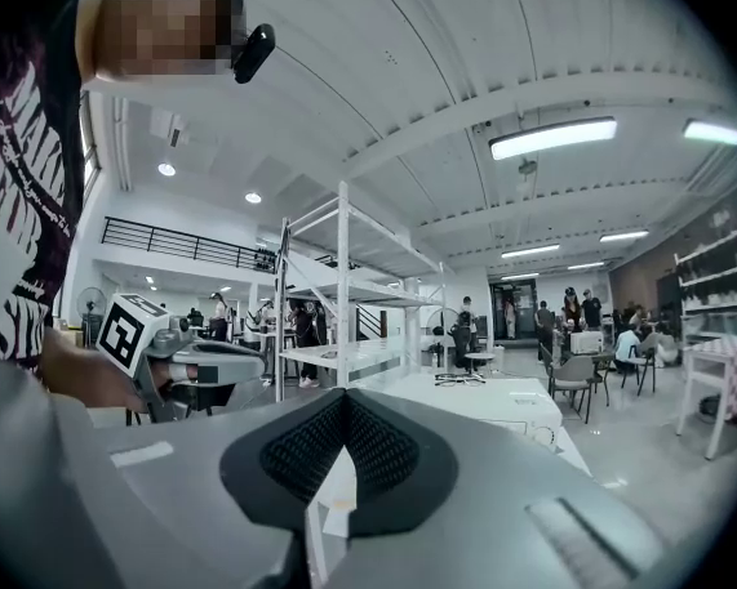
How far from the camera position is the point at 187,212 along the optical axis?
4.271m

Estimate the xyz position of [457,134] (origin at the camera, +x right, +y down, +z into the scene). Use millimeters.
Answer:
(885, -1532, 1490)

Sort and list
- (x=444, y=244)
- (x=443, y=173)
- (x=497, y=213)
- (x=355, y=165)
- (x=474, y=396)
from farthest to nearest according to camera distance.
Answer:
(x=444, y=244)
(x=497, y=213)
(x=443, y=173)
(x=355, y=165)
(x=474, y=396)

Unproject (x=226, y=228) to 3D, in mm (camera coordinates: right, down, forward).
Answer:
(-4726, -2236, 5373)

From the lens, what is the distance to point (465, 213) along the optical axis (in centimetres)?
298.9

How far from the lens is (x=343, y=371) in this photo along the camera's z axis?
862 millimetres

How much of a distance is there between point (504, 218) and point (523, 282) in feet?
11.429

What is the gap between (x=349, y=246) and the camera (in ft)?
5.220

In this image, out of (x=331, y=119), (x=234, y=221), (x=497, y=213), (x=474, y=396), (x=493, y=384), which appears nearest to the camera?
(x=474, y=396)

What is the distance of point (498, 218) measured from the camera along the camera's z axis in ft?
9.007

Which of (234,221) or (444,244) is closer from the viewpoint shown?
(444,244)

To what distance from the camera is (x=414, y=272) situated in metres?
2.523

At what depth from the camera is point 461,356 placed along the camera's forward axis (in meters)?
3.383

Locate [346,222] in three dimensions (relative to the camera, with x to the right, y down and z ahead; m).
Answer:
(-0.114, -0.387, 0.996)

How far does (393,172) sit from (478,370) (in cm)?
374.0

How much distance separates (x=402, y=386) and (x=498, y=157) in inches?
76.24

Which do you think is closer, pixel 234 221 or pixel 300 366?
pixel 300 366

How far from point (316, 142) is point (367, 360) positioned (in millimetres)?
1998

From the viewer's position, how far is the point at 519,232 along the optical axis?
137.12 inches

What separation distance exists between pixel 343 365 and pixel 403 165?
2165 millimetres

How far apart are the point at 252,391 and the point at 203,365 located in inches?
105.67

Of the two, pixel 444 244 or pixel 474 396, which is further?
pixel 444 244

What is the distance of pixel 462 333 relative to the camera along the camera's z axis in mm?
3631
